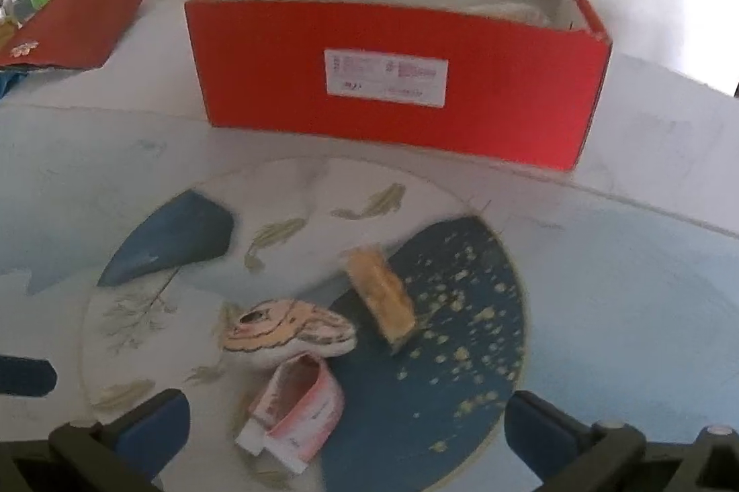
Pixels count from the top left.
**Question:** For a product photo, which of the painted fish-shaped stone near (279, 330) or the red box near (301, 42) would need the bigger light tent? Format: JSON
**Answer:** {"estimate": "the red box"}

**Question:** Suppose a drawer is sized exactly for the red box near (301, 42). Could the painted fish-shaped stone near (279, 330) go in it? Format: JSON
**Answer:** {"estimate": "yes"}

